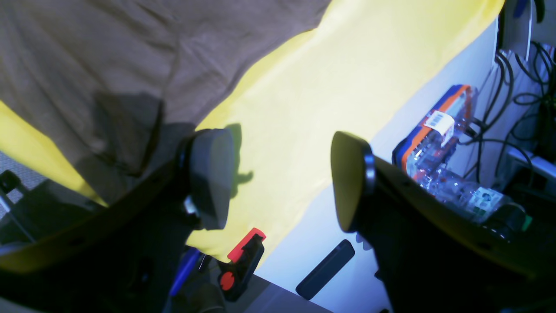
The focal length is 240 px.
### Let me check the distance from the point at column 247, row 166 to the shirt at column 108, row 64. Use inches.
6.1 inches

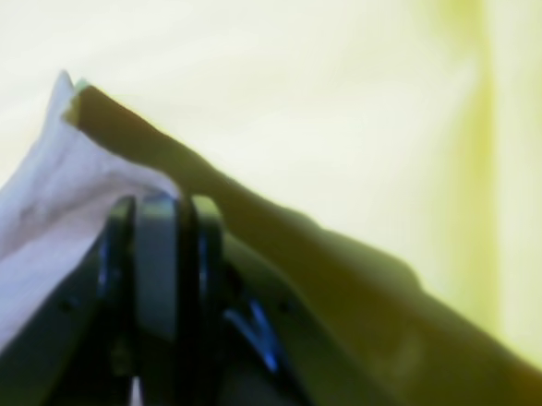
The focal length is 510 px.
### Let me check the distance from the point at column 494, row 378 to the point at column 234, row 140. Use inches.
3.8 inches

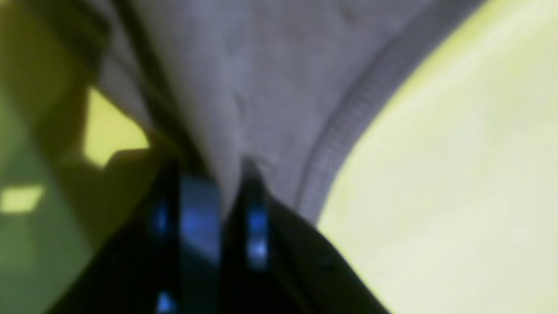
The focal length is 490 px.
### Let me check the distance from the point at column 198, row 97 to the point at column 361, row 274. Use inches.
4.0 inches

